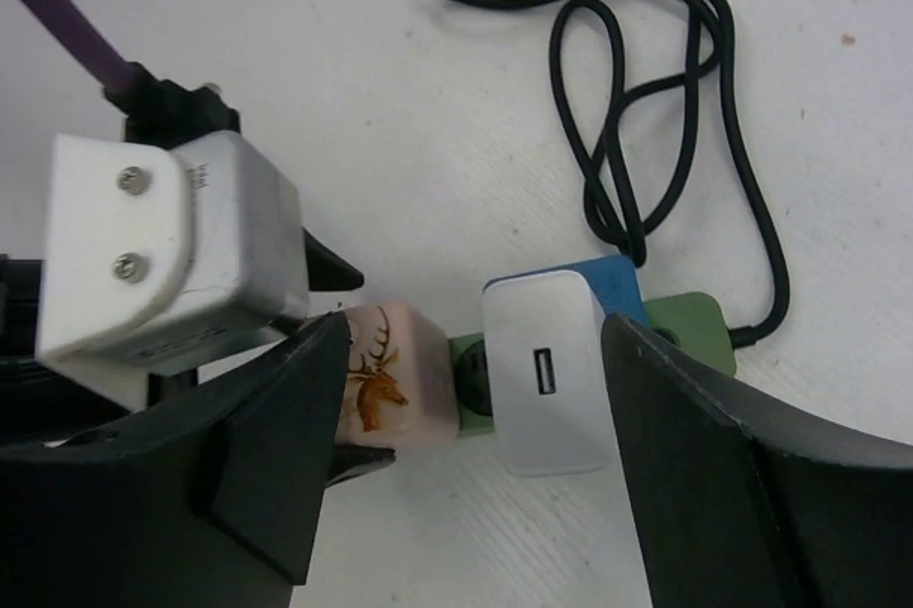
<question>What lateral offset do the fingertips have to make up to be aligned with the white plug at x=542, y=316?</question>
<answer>Right 2 cm</answer>
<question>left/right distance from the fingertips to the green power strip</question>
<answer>Right 10 cm</answer>
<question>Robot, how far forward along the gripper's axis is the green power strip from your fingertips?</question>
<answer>Around 7 cm</answer>
